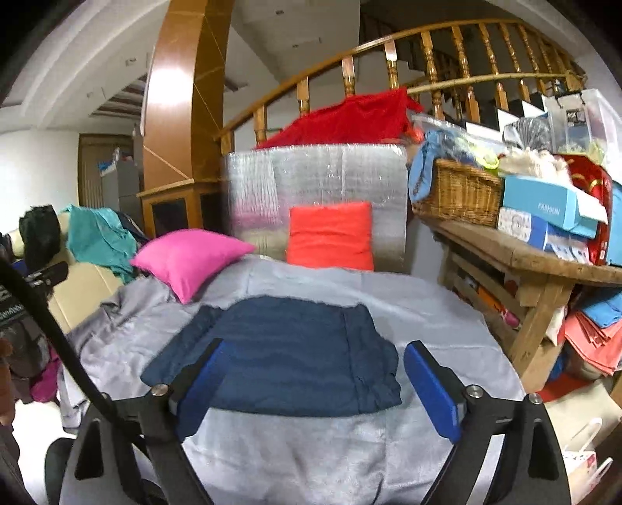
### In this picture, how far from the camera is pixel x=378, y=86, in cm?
299.5

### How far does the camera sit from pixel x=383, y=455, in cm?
26.6

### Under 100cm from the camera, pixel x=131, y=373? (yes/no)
yes

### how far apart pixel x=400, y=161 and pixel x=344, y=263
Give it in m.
0.563

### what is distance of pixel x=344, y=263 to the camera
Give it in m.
1.032

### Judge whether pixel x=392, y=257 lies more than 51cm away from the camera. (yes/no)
yes

